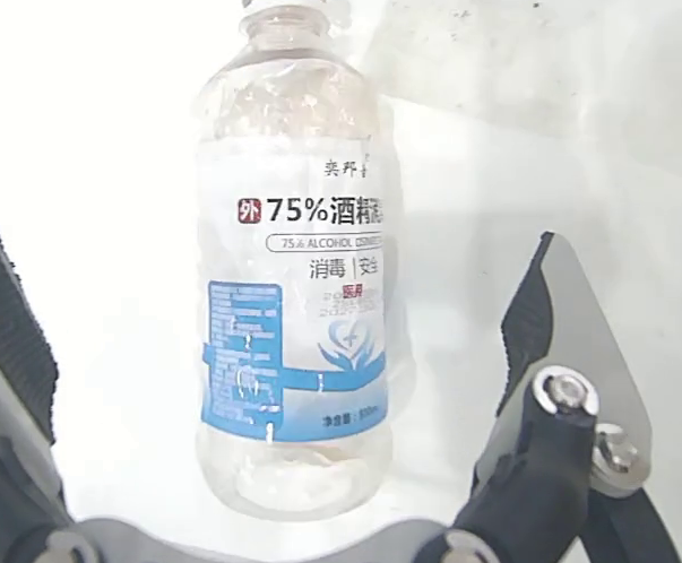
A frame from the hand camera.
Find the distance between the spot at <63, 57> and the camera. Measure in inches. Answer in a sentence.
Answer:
The spot at <63, 57> has a depth from the camera of 8.7 in.
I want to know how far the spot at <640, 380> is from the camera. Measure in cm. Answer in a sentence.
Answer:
The camera is separated from the spot at <640, 380> by 21.5 cm.
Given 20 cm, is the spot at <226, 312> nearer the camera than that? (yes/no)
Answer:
yes
